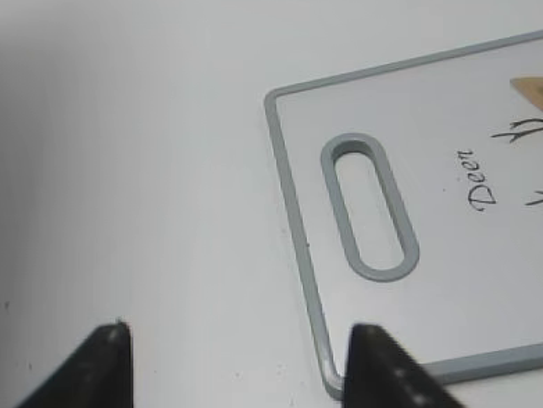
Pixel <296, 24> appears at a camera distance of 52.0 centimetres.
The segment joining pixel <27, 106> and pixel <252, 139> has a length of 17.9 centimetres.
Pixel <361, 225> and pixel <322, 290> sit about 4.9 centimetres from each other.
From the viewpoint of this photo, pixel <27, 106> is 50.0 centimetres away.
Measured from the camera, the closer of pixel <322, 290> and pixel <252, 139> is pixel <322, 290>.
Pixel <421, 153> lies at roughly 42.3 centimetres from the camera.
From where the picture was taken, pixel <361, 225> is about 39.9 centimetres away.
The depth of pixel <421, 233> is 38.8 centimetres.
